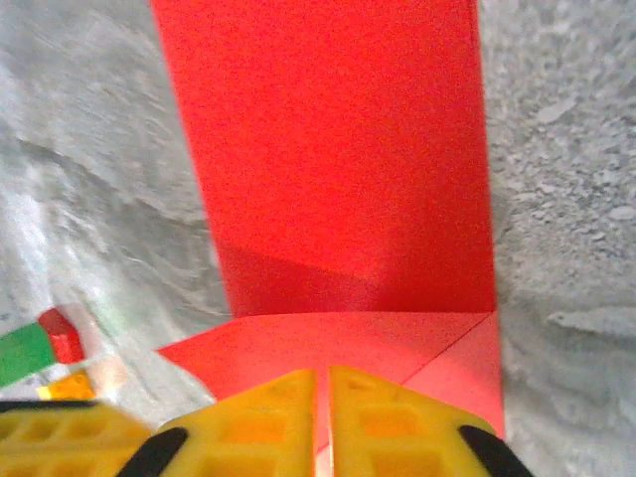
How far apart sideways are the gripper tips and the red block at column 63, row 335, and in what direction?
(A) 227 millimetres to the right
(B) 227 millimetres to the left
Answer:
(B) 227 millimetres to the left
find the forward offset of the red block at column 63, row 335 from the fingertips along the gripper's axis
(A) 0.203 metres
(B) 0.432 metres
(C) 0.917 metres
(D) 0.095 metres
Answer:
(A) 0.203 metres
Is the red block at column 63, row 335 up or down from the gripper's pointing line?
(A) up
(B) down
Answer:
(B) down
